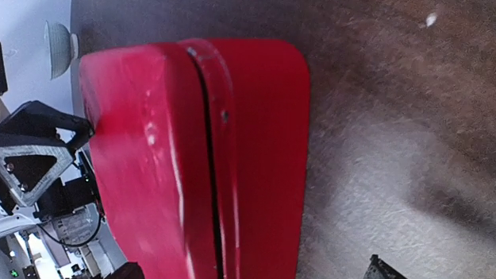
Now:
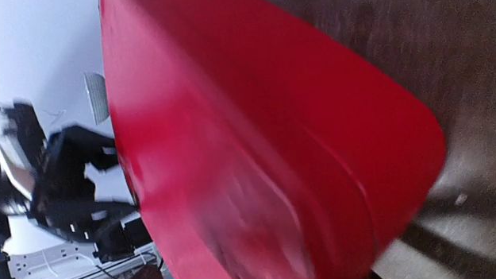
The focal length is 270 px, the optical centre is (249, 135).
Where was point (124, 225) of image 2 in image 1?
[64, 184]
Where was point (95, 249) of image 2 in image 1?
[36, 210]
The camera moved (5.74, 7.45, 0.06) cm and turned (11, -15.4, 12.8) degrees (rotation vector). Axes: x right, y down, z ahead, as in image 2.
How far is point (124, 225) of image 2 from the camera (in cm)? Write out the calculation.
Same point in image 1: (64, 184)
Lens distortion: too large to triangulate
Depth by eye: about 51.7 cm
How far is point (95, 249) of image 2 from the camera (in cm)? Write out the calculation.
Same point in image 1: (36, 210)
Lens distortion: too large to triangulate
Depth by eye: about 44.6 cm
